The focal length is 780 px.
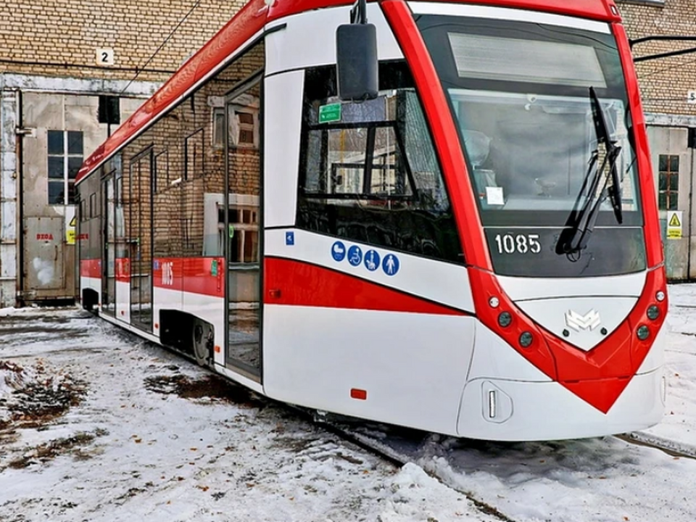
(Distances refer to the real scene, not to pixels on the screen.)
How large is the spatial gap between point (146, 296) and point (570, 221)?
580 cm

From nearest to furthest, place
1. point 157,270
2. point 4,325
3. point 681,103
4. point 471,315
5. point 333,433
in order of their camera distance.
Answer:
1. point 471,315
2. point 333,433
3. point 157,270
4. point 4,325
5. point 681,103

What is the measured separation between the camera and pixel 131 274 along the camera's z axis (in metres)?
9.77

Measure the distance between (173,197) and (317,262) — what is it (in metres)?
3.21

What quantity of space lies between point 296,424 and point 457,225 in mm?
2228

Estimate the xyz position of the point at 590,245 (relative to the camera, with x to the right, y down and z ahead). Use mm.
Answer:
(1376, -89, 4479)

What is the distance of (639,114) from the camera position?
4.93m

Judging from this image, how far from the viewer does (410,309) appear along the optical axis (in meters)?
4.45

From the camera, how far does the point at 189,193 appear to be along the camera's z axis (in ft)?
23.3

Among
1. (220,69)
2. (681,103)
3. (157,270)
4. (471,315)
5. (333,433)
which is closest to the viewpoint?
(471,315)

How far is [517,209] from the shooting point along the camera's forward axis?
4420 millimetres

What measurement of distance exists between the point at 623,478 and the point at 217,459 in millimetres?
2395

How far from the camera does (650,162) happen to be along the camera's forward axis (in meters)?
5.00

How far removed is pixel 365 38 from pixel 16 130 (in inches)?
544

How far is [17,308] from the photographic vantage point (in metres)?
15.8

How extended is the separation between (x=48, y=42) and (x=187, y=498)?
47.4 feet

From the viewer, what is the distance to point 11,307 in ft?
52.0

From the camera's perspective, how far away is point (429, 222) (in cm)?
443

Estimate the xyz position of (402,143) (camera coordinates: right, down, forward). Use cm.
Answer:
(32, -69, 460)

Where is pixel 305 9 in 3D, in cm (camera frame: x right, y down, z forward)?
(-28, -163, 507)

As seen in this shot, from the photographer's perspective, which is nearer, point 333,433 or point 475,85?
point 475,85

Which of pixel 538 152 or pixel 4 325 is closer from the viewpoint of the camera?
pixel 538 152

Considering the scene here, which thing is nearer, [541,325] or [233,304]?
[541,325]
